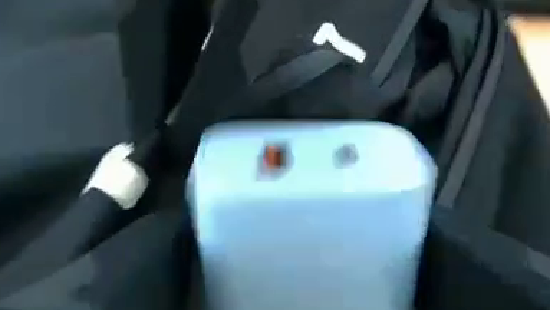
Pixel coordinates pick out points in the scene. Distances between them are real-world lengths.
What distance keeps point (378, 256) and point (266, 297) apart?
2.1 centimetres

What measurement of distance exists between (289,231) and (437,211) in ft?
0.109

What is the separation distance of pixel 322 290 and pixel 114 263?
37 mm

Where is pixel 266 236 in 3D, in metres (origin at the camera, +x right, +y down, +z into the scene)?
(-0.002, 0.014, 0.079)

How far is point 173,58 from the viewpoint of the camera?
72 mm

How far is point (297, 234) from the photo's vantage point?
7.9cm

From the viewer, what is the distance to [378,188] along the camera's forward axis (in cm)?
7.7

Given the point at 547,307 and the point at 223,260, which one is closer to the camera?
the point at 547,307

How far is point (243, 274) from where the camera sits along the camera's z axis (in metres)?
0.083

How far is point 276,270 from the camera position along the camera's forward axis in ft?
0.271

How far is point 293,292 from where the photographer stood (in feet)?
0.279

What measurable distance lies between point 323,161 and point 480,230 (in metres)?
0.031

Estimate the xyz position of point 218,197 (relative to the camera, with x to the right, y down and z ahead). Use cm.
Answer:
(-0.9, 0.7, 7.6)

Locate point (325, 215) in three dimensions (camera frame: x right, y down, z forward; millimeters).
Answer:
(8, 10, 78)

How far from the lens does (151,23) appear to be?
0.219 ft

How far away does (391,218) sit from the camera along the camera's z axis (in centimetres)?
8.0

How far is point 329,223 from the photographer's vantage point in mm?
79

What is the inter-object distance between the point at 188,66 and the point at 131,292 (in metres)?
0.037

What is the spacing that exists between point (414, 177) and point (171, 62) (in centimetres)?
4.4
